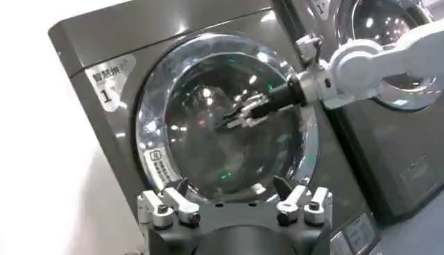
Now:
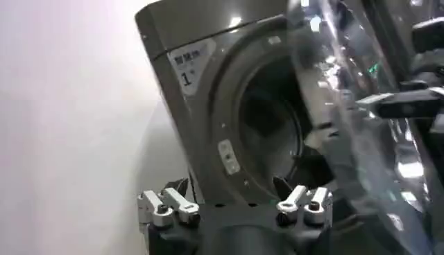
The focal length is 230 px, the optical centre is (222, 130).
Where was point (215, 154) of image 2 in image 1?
[140, 169]
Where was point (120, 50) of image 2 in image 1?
[54, 59]
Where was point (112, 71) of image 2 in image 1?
[46, 82]
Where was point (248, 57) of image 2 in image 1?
[169, 71]
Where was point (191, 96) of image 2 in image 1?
[112, 113]
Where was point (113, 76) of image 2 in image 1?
[47, 88]
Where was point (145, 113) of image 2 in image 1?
[86, 125]
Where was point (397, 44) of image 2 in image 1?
hidden
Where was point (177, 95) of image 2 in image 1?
[98, 113]
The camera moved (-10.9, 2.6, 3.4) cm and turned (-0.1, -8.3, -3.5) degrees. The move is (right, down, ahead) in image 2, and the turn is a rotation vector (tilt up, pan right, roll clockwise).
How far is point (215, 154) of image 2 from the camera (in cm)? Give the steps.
Match in image 1: (140, 169)
Lens distortion: small
Corrected for the turn = (140, 169) rotated by (0.1, 8.3, 3.5) degrees = (174, 163)
Parallax in x = 174 − 215 = -41 px
Pixels from centre = 174 − 222 = -48 px
Depth = (focal length × move right − pixels from centre × move ahead) / parallax = (230 × (-10.9) − (-48) × 3.4) / (-41) = (-2507 − (-163.2)) / (-41) = -2343.8 / (-41) = 57.2 cm
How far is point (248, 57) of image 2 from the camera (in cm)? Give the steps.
Match in image 1: (169, 71)
Lens distortion: small
Corrected for the turn = (169, 71) rotated by (0.1, 8.3, 3.5) degrees = (207, 70)
Parallax in x = 207 − 248 = -41 px
Pixels from centre = 207 − 222 = -15 px
Depth = (focal length × move right − pixels from centre × move ahead) / parallax = (230 × (-10.9) − (-15) × 3.4) / (-41) = (-2507 − (-51)) / (-41) = -2456 / (-41) = 59.9 cm
